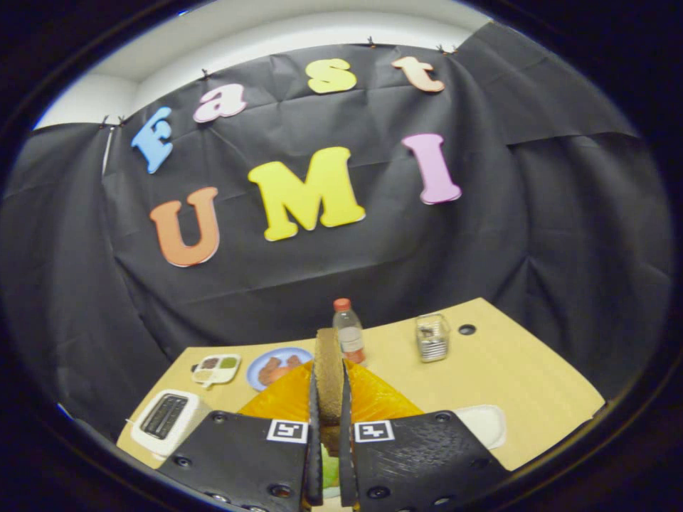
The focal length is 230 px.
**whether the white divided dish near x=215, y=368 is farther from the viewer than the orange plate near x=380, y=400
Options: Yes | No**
Yes

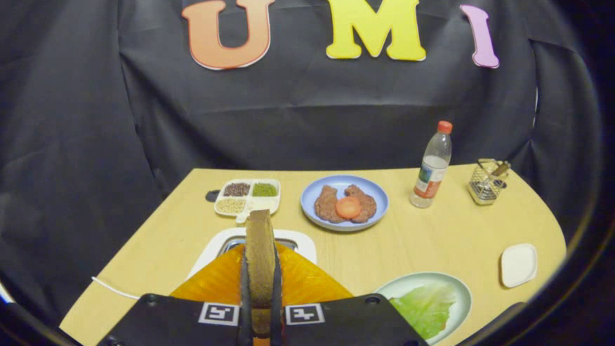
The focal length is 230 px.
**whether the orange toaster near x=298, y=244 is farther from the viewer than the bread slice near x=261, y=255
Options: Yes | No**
Yes

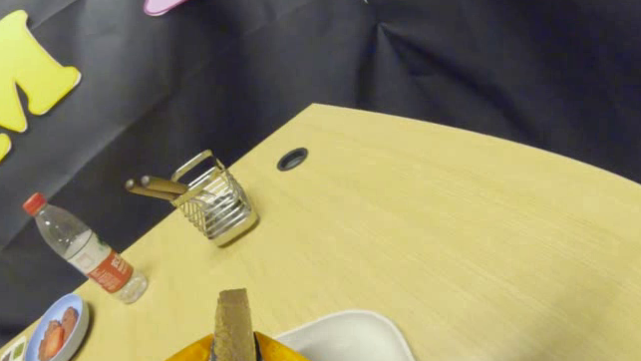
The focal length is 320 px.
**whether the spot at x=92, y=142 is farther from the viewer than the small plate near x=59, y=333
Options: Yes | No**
Yes

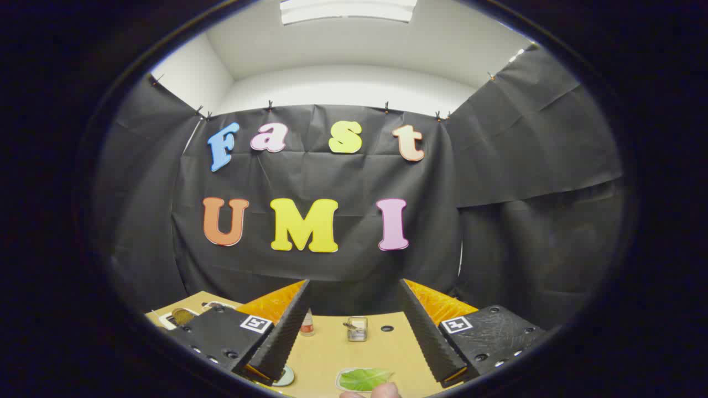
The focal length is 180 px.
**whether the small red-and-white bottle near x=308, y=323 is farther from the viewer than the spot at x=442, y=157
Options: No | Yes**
No

